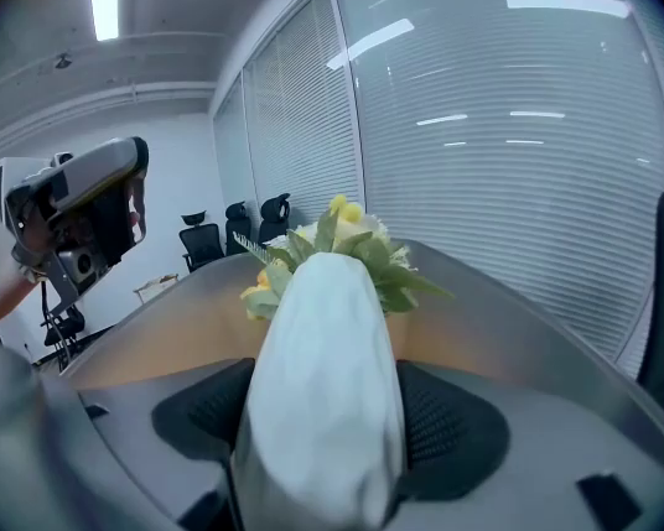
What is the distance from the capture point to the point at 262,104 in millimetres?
1062

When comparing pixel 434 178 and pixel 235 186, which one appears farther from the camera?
pixel 235 186

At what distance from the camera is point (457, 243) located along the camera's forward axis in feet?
1.852

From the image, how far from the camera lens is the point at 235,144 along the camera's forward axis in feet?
4.938

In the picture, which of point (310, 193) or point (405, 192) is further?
point (310, 193)

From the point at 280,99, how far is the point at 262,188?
26.26 inches

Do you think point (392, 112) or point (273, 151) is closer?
point (392, 112)

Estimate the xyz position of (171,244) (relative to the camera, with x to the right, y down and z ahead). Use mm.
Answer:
(-2073, -289, 1974)

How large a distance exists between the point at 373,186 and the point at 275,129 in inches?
33.05

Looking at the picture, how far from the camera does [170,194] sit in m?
1.849

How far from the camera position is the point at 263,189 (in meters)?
1.374

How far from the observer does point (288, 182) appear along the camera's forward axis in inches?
44.20

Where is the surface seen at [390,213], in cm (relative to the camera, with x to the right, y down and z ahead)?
(23.4, -20.7, 71.6)

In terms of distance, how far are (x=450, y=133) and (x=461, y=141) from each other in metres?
0.046

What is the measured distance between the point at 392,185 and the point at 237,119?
1.664 meters

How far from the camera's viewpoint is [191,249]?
1.994 m

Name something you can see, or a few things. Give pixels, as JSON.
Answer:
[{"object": "wrap", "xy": [322, 368]}, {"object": "blooms", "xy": [338, 238]}]

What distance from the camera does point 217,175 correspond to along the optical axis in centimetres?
210.0
